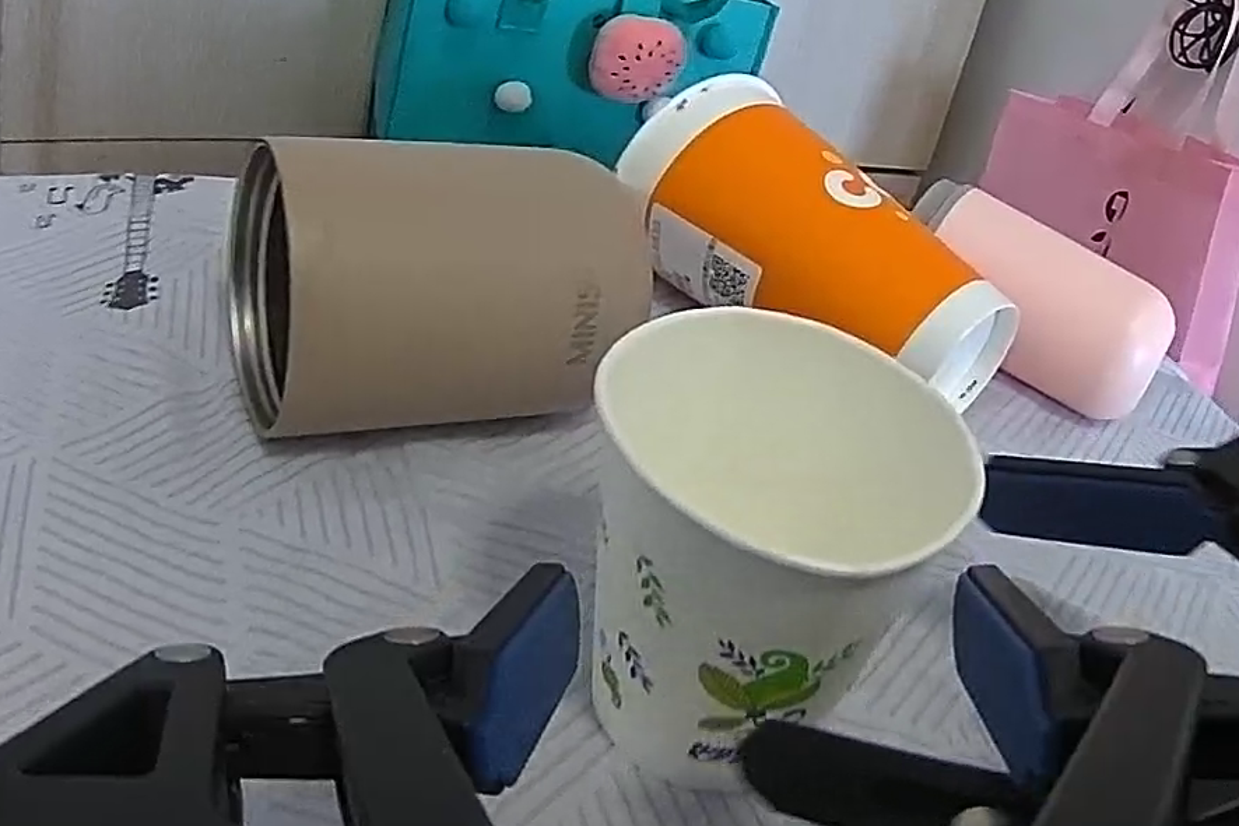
If you subtract the horizontal image position of the tan tumbler from that of the orange cup, measured from the left edge, is the result positive?
Answer: Yes.
Suppose the robot picks up the orange cup, then the tan tumbler. Which way does its hand move between the picks, right or left?
Answer: Left.
